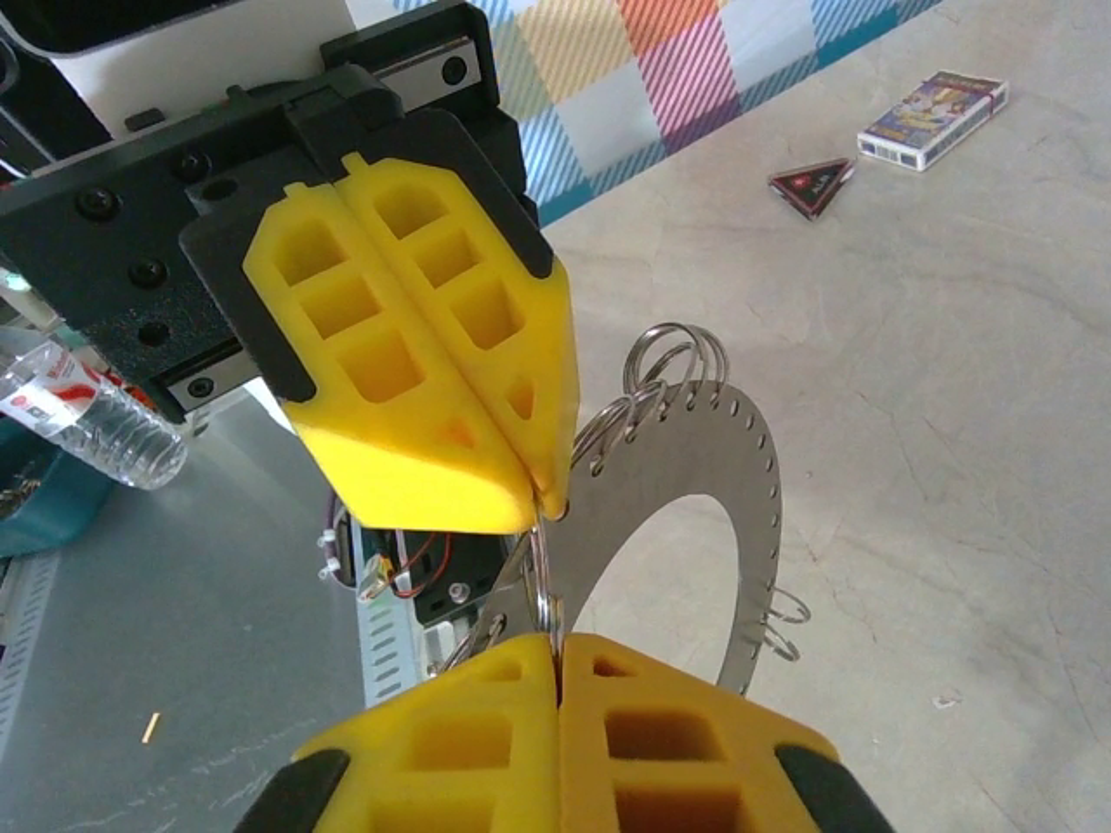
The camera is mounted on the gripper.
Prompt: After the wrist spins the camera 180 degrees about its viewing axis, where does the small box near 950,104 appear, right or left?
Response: Left

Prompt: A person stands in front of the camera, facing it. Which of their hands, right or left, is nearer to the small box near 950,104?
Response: Left

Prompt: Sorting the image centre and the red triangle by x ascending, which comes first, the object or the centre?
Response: The centre

